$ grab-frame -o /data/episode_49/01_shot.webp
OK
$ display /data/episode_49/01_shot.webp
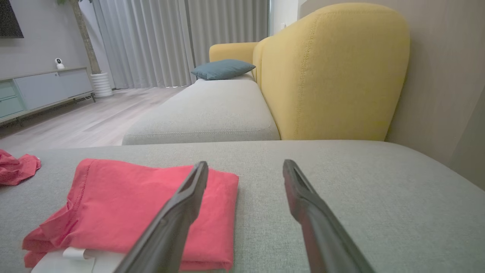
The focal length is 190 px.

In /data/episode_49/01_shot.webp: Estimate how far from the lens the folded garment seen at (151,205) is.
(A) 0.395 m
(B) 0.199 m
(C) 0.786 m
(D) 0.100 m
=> B
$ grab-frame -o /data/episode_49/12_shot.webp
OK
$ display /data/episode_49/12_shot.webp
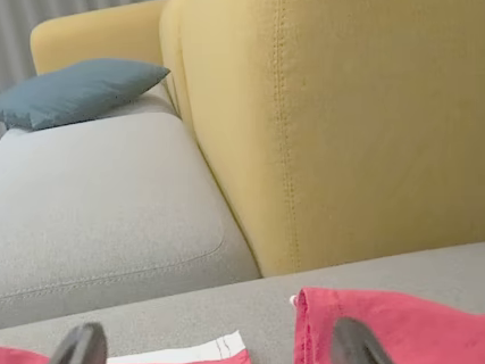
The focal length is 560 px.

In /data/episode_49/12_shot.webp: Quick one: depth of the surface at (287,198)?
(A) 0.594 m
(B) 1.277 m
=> A
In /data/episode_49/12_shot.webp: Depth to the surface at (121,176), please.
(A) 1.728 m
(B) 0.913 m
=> B
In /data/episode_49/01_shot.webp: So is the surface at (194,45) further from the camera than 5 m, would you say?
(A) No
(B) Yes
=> A
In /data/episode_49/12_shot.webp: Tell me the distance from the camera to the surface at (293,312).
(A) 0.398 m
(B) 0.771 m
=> A
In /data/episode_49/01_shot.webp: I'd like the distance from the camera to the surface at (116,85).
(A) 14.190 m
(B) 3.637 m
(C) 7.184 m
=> B
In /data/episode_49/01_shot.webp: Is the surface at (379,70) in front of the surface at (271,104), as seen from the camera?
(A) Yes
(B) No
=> A
